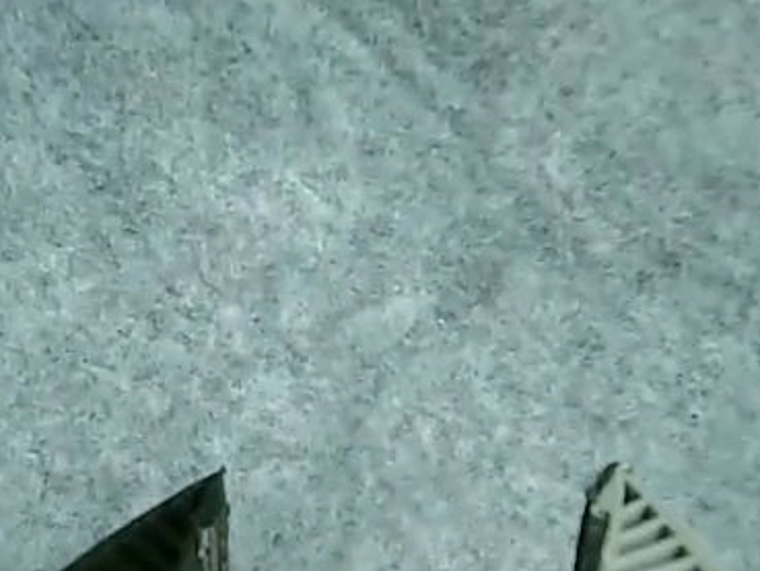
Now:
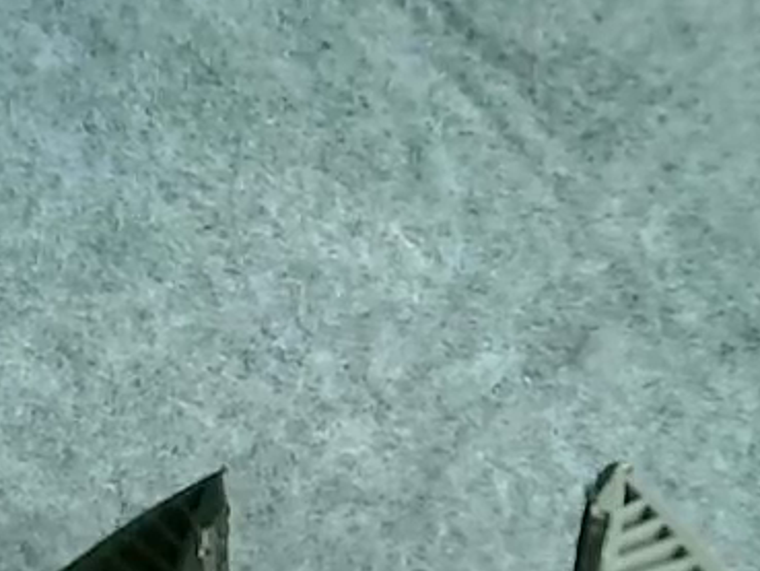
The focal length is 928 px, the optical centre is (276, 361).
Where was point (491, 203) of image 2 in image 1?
[386, 142]
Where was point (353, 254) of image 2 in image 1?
[251, 205]
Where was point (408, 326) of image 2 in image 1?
[314, 275]
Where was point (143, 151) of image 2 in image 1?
[27, 114]
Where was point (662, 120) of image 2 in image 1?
[555, 44]
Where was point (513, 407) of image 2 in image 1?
[430, 350]
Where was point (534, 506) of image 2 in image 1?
[460, 450]
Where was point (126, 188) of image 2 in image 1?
[15, 154]
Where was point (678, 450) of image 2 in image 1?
[603, 384]
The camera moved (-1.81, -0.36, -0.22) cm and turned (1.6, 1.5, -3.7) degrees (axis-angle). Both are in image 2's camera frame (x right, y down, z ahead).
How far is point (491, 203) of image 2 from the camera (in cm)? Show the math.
In image 1: (386, 142)
Lens distortion: small
Without the rotation = (386, 142) rotated by (-1.6, -1.5, 3.7) degrees = (374, 176)
Parallax in x = 374 − 491 = -117 px
Pixels from centre = 374 − 276 = 98 px
Depth = (focal length × move right − pixels from centre × move ahead) ÷ parallax = (928 × (-1.81) − 98 × (-0.22)) ÷ (-117) = (-1679.68 − (-21.56)) ÷ (-117) = -1658.12 ÷ (-117) = 14.2 cm
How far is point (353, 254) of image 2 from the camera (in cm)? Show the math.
In image 1: (251, 205)
Lens distortion: small
Without the rotation = (251, 205) rotated by (-1.6, -1.5, 3.7) degrees = (236, 229)
Parallax in x = 236 − 353 = -117 px
Pixels from centre = 236 − 276 = -40 px
Depth = (focal length × move right − pixels from centre × move ahead) ÷ parallax = (928 × (-1.81) − (-40) × (-0.22)) ÷ (-117) = (-1679.68 − 8.8) ÷ (-117) = -1688.48 ÷ (-117) = 14.4 cm
